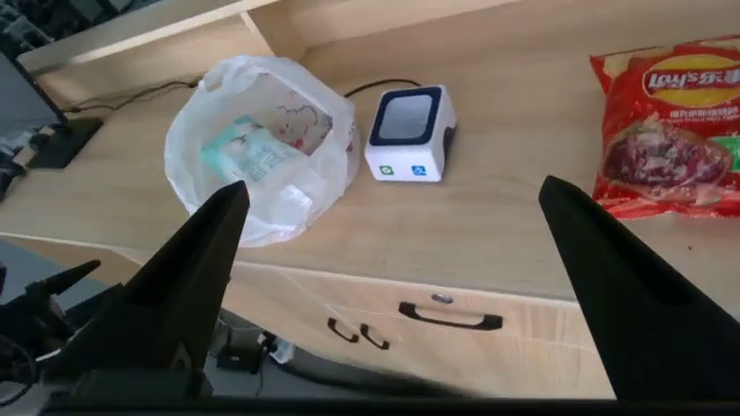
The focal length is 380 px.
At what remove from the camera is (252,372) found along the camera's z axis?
135.8 centimetres

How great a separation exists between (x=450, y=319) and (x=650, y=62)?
360 millimetres

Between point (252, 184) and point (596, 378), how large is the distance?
1.766 feet

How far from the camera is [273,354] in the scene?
1.367 metres

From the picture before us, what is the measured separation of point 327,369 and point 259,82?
98.2 centimetres

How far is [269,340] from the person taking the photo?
1.404 m

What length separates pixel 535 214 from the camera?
0.429m

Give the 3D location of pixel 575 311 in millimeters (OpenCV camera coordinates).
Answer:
(198, 102, 360)

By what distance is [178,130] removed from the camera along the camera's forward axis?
0.593m

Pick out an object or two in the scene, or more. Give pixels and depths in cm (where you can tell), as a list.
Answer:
- teal tissue pack (246, 150)
- clear white shopping bag (332, 162)
- red chip bag (673, 125): 35.0 cm
- white barcode scanner (409, 131)

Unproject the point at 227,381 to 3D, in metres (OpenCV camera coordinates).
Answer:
(-0.526, 0.653, 1.381)

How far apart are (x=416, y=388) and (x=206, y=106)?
95.2 centimetres

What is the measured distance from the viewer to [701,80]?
14.11 inches

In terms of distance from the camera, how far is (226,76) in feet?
2.004

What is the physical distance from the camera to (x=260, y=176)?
521 mm
